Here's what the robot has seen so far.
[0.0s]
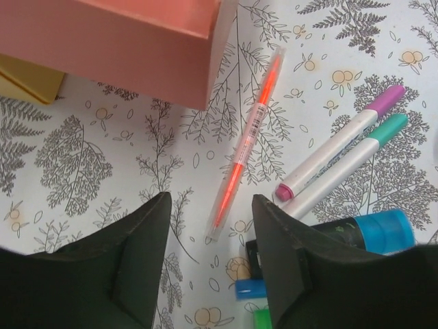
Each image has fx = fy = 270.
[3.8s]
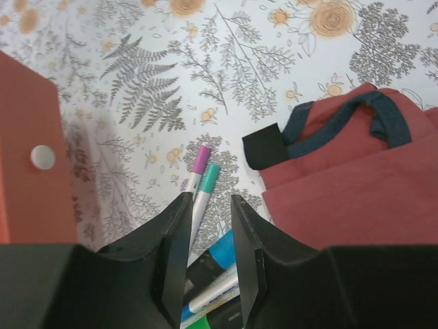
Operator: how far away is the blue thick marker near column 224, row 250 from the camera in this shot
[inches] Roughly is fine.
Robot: ~10 inches
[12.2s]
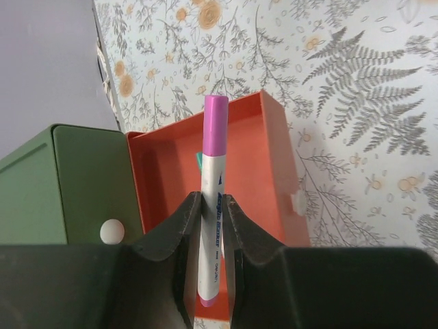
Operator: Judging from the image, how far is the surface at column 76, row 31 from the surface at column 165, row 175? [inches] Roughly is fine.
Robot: ~16 inches
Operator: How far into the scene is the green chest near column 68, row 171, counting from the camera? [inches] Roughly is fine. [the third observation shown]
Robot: ~8 inches
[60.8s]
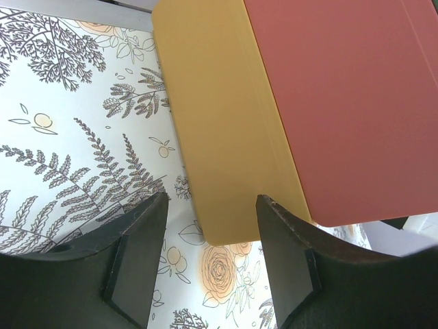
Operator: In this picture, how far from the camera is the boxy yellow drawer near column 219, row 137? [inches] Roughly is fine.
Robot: ~7 inches
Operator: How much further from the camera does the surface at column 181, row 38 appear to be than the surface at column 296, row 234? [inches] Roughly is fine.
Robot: ~4 inches
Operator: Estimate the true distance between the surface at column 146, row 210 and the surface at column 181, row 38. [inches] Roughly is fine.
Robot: ~5 inches
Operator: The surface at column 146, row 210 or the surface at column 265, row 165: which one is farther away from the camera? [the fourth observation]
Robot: The surface at column 265, row 165
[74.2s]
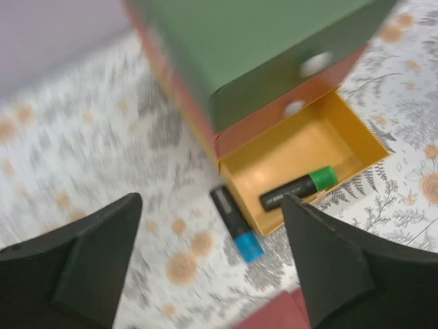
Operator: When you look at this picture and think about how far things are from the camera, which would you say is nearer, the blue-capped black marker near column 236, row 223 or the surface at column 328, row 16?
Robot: The surface at column 328, row 16
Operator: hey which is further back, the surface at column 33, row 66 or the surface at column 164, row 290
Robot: The surface at column 33, row 66
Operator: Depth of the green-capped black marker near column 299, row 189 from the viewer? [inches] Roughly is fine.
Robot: ~14 inches
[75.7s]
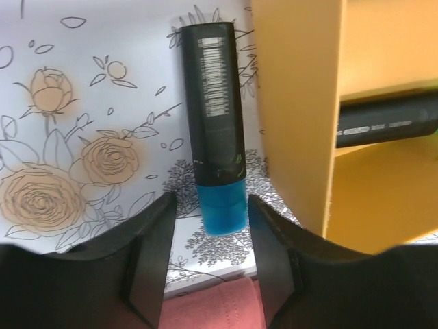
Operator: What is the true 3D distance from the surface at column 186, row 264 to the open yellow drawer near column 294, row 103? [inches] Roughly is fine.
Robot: ~5 inches
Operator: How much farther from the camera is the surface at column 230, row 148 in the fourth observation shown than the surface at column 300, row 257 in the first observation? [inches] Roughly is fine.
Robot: 4 inches
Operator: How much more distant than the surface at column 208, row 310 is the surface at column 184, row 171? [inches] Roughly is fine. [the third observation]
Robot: ~3 inches
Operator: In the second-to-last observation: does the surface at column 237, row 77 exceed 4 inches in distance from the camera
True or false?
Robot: True
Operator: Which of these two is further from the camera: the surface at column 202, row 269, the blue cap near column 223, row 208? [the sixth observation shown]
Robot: The surface at column 202, row 269
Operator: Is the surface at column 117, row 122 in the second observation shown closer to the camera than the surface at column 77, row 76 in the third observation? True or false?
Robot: True
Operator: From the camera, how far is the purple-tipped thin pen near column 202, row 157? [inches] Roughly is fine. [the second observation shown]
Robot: ~11 inches
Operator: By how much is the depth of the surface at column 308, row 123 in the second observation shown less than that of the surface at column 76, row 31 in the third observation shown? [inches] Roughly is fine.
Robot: 12 inches
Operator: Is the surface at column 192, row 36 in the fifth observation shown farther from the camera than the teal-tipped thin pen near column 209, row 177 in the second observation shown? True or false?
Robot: False
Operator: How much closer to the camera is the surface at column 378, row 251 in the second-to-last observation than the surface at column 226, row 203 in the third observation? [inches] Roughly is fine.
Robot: 2 inches
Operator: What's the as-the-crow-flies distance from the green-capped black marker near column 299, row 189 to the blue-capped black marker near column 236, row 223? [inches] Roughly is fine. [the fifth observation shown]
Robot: ~4 inches
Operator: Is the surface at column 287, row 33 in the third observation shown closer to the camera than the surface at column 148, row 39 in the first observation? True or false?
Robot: False
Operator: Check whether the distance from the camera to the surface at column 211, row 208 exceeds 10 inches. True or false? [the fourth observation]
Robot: False
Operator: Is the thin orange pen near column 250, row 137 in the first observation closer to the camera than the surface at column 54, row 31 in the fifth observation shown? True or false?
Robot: True
